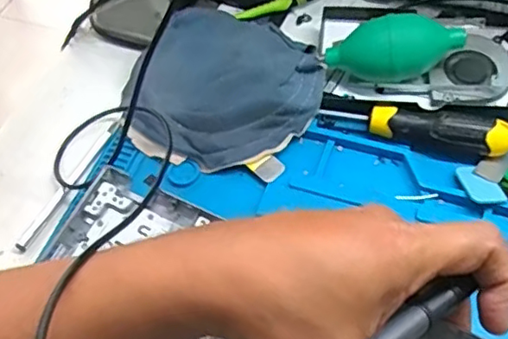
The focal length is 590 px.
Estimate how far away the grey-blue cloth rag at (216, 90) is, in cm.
47.9
